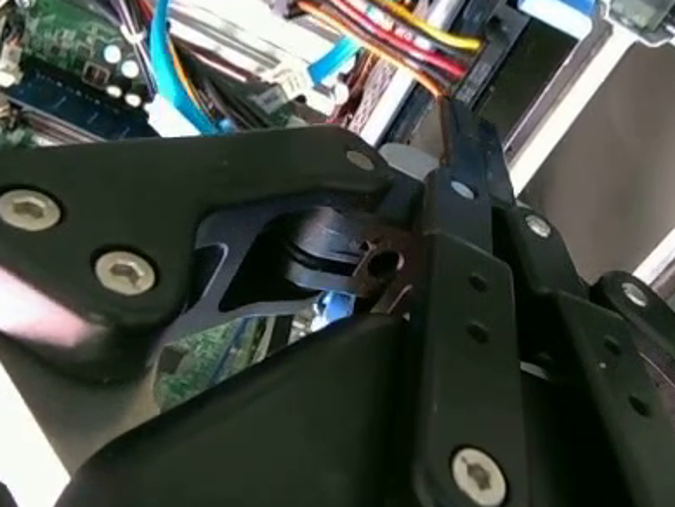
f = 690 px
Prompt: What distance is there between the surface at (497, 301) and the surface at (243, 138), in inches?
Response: 1.7 inches

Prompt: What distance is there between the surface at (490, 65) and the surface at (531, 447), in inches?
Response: 3.9 inches

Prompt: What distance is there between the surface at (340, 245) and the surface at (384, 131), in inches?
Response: 3.0 inches

